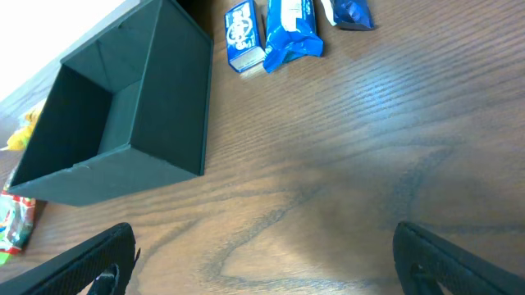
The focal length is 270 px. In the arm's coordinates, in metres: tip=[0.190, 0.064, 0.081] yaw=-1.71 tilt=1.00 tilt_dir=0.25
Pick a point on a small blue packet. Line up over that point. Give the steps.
Small blue packet: at (294, 42)
Going straight down, the gripper lands at: (336, 260)
Error right in the image: about -0.007 m
Error up in the image: about 0.170 m
Image right, in the arm's axes = (cos(yaw), sin(yaw)) = (cos(-1.71), sin(-1.71)) = (-0.139, -0.990)
Image up, in the arm's axes = (-sin(yaw), cos(yaw)) = (0.990, -0.139)
Move = error right * image right + error up * image up = -0.007 * (-0.139, -0.990) + 0.170 * (0.990, -0.139) = (0.169, -0.017) m
New position = tip + move = (0.190, 0.064) + (0.169, -0.017) = (0.359, 0.047) m
Length of the move = sqrt(0.169^2 + (-0.017)^2) = 0.170 m
Already lined up (within 0.02 m)? 0.170 >= 0.02, so no
